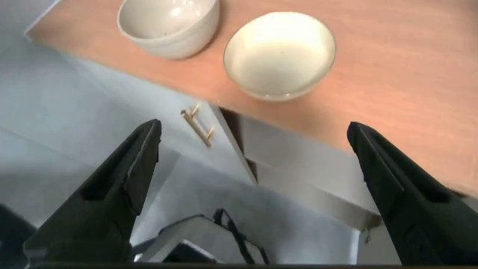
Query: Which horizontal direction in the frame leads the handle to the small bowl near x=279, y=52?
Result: right
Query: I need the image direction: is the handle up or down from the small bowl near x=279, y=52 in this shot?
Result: down
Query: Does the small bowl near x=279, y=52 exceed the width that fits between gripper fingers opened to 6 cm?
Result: yes
